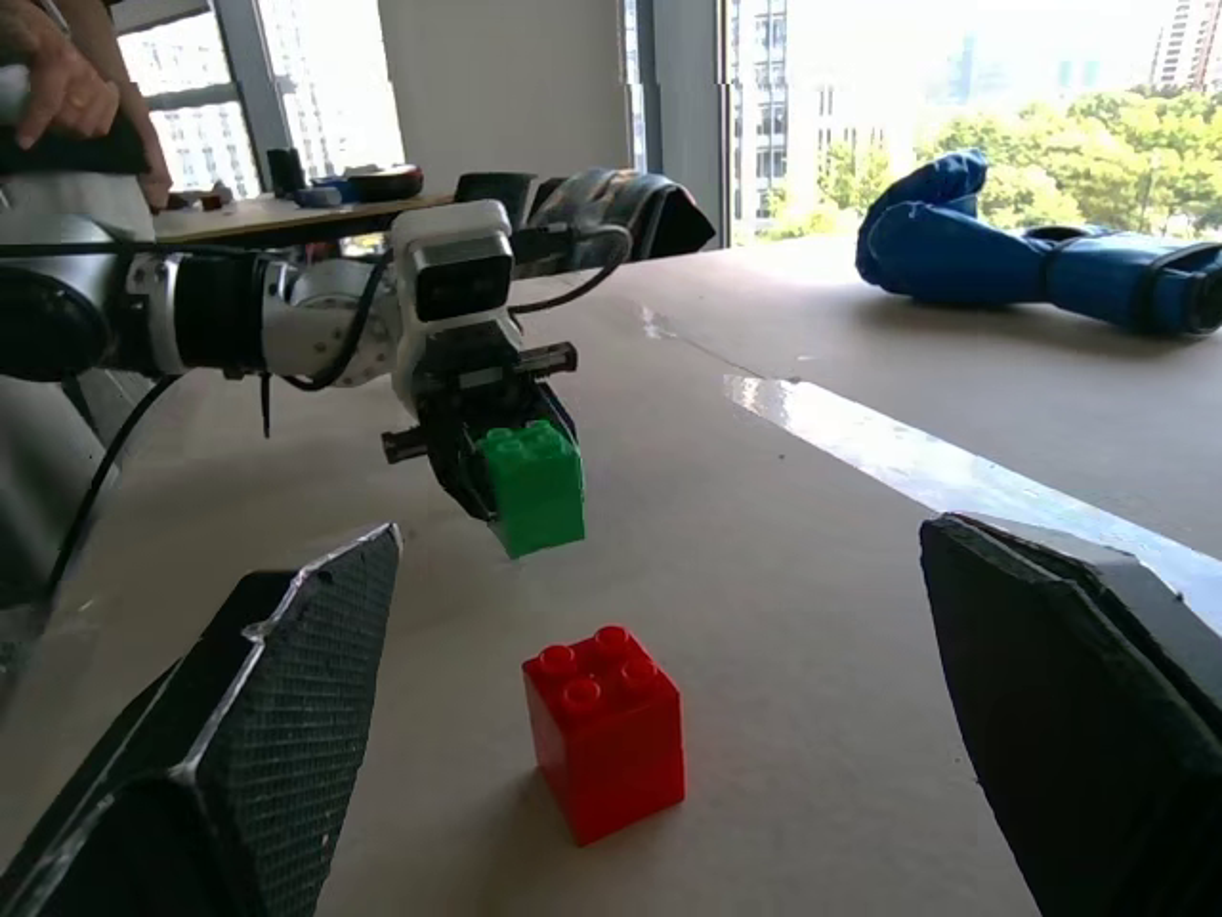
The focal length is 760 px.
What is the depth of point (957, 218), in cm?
56.3
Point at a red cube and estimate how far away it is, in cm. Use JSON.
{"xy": [600, 698], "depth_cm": 18.0}
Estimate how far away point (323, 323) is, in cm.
38.3
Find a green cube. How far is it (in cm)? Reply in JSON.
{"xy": [537, 459], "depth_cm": 27.2}
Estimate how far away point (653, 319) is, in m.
0.637
